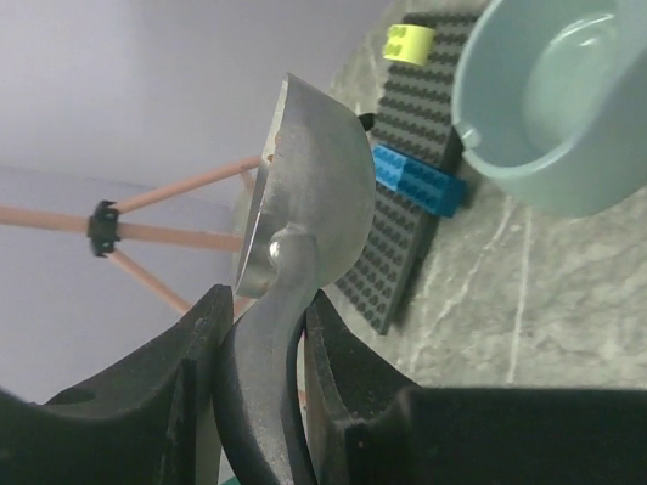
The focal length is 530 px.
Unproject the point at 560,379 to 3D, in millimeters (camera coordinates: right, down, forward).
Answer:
(147, 85, 339)

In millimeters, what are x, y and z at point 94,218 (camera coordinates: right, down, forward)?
(-247, -26, 552)

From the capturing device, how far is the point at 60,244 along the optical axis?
3.096 ft

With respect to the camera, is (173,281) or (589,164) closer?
(589,164)

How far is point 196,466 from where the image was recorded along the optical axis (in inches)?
3.55

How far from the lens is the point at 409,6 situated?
0.556 meters

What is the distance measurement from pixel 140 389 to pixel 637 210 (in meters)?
0.311

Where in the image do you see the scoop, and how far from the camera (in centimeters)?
(310, 185), 16.5 centimeters

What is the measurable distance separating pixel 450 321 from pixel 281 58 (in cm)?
42.5

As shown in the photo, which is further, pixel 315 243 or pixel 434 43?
pixel 434 43

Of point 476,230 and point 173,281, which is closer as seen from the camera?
point 476,230

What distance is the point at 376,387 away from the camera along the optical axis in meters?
0.080

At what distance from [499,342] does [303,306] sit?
0.293 m

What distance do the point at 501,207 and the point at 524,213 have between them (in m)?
0.023

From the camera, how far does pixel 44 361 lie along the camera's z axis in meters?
0.872

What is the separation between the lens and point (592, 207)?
326 mm

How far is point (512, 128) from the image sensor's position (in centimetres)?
38.1

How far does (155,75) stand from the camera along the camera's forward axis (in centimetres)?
71.5
